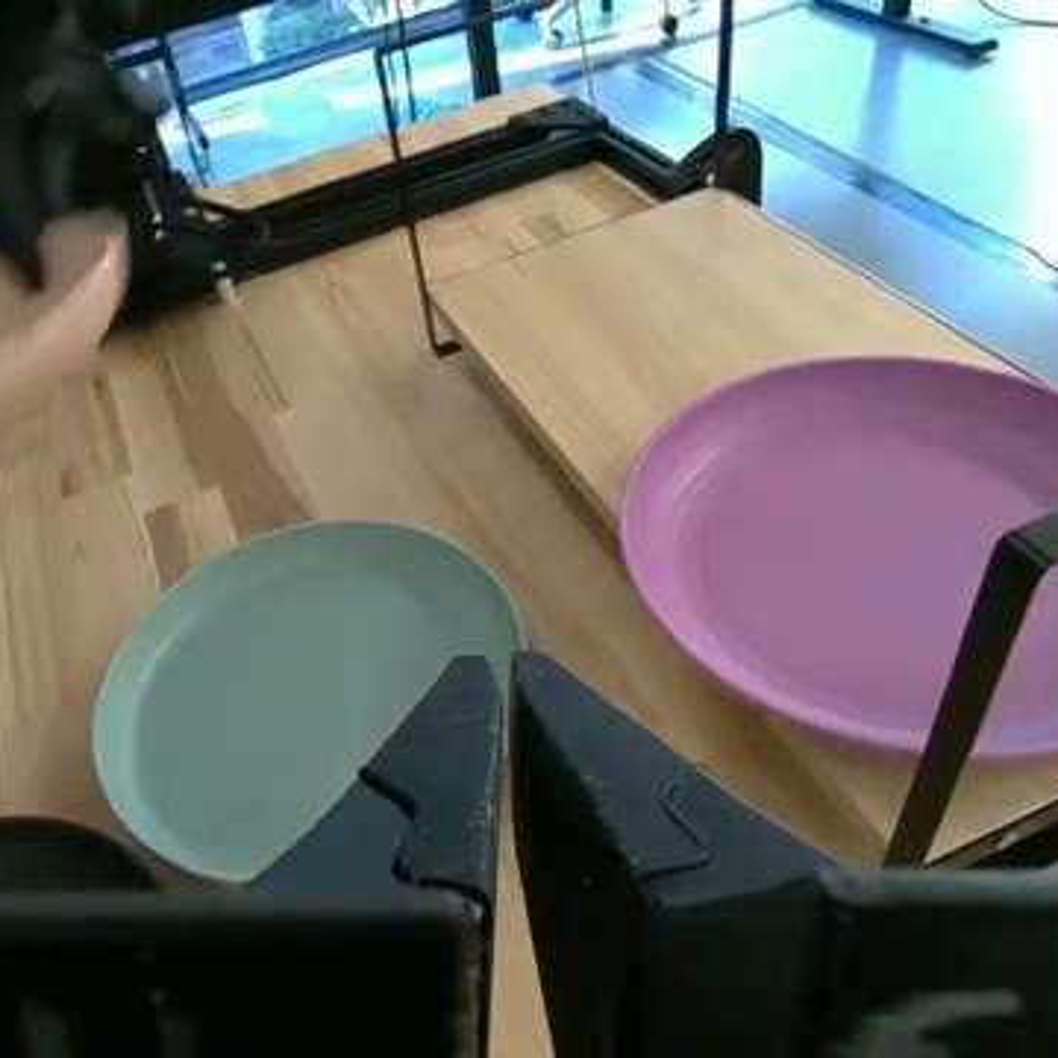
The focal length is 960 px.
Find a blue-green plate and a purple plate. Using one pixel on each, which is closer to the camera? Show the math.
Blue-green plate: pixel (277, 665), depth ~ 43.0 cm
Purple plate: pixel (833, 486), depth ~ 38.6 cm
Comparison: 38.6 < 43.0
Closer: purple plate
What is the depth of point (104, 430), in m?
0.59
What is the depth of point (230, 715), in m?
0.41
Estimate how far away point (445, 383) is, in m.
0.56
